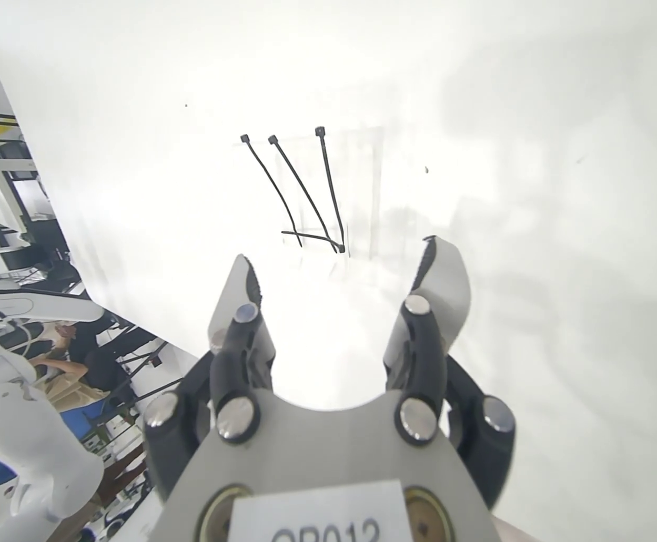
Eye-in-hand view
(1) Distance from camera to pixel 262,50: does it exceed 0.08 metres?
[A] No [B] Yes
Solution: B
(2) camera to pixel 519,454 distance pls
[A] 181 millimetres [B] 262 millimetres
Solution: A
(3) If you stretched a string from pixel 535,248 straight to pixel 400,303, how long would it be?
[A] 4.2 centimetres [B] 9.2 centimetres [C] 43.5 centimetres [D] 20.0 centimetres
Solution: B
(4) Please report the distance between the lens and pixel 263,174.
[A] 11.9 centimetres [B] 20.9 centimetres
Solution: B
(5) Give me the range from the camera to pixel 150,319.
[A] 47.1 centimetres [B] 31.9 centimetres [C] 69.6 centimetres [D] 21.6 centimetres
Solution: A
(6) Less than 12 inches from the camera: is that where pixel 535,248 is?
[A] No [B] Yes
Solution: B
